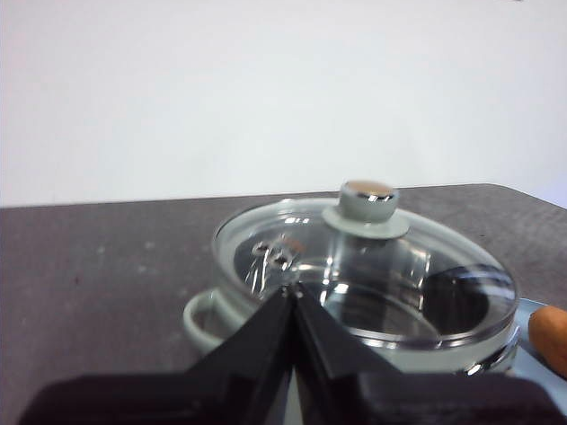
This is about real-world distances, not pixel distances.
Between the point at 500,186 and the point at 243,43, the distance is 80.7cm.
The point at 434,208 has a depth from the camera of 88.9cm.
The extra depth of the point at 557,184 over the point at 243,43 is 54.0cm.
